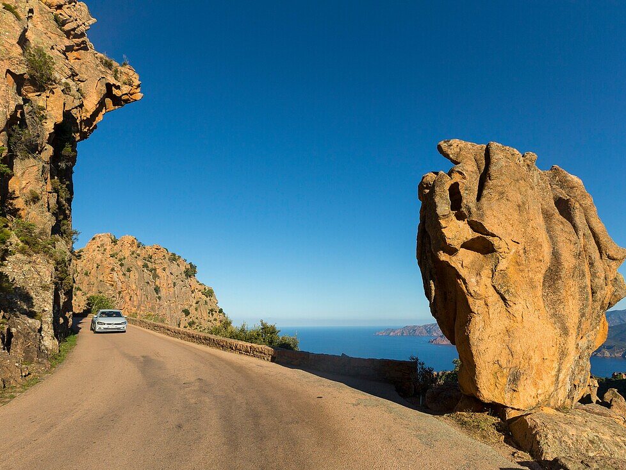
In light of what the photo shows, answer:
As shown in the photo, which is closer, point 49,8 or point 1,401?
point 1,401

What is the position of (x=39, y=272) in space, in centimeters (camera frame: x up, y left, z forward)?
(-171, 1235, 1471)

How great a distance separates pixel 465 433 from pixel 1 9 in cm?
2572

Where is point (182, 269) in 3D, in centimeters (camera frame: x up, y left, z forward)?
(-799, 2995, 7531)

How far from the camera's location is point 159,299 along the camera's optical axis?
61.4m

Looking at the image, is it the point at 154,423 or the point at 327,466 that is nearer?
the point at 327,466

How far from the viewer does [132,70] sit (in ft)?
98.6

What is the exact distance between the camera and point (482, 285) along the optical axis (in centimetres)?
832

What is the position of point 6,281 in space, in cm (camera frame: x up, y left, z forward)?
(-178, 1167, 1238)

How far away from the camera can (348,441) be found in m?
6.66

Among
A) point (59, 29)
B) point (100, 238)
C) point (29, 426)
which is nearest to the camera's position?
point (29, 426)

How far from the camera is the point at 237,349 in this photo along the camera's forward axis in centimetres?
1813

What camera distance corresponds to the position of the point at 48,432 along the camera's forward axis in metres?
6.61

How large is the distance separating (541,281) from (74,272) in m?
36.9

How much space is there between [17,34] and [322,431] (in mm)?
22544

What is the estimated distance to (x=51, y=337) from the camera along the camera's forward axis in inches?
543

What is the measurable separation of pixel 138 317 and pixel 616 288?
45598 millimetres

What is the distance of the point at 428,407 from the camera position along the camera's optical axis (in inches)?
405

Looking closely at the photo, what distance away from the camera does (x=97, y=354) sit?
51.3 feet

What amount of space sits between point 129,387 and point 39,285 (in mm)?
8033

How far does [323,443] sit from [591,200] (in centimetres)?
1101

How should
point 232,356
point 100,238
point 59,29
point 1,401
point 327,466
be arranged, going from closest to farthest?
point 327,466 → point 1,401 → point 232,356 → point 59,29 → point 100,238

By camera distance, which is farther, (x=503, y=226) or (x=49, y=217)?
(x=49, y=217)
